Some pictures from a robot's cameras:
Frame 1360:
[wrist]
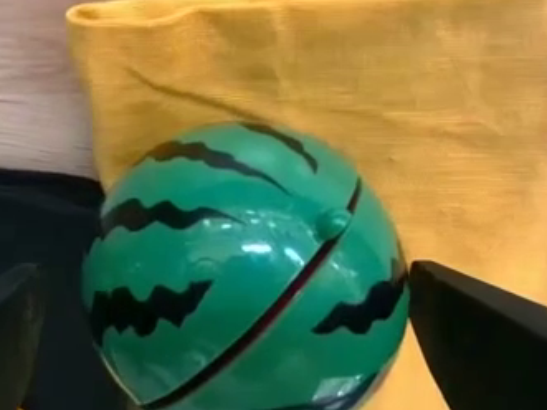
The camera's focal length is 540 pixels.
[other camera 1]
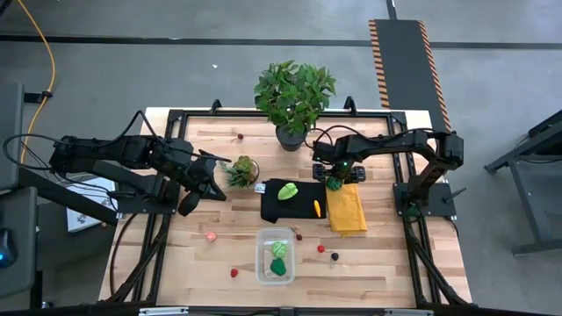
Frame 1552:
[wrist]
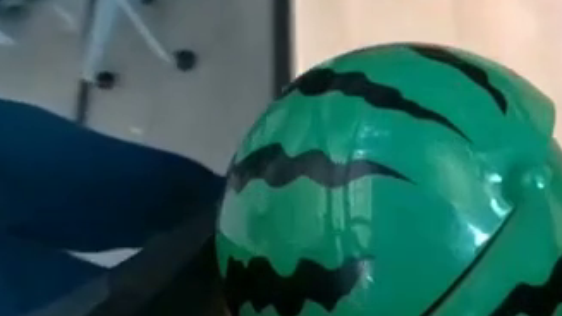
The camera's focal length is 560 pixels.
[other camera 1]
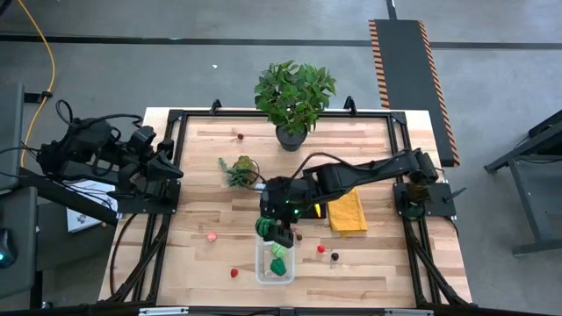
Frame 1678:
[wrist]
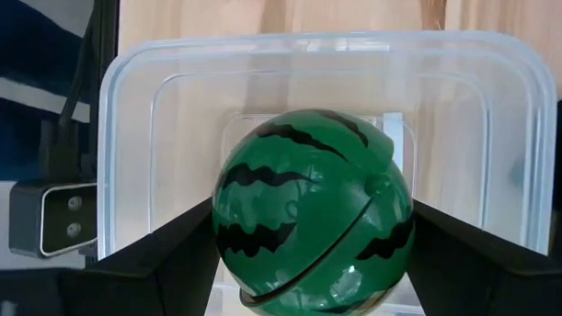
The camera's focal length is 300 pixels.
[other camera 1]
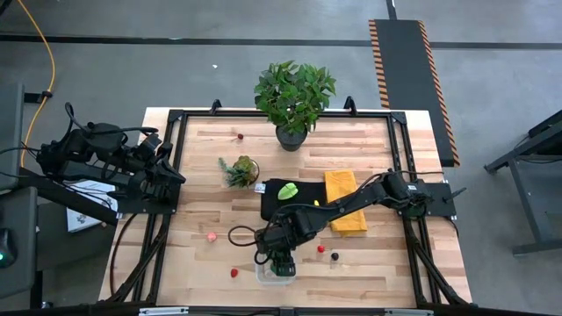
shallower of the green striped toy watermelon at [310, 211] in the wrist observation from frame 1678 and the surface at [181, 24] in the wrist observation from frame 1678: The green striped toy watermelon at [310, 211] in the wrist observation from frame 1678.
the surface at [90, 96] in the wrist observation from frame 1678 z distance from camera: 22 cm.
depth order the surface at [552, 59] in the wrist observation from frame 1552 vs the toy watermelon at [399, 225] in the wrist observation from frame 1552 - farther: The surface at [552, 59] in the wrist observation from frame 1552.
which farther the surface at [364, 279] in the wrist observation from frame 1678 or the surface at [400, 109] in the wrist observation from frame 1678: The surface at [400, 109] in the wrist observation from frame 1678.
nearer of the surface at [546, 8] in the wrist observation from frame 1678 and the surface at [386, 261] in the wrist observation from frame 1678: The surface at [386, 261] in the wrist observation from frame 1678.
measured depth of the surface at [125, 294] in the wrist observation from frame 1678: 5 cm.
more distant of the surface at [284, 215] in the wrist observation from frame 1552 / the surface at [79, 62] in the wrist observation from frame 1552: The surface at [79, 62] in the wrist observation from frame 1552.
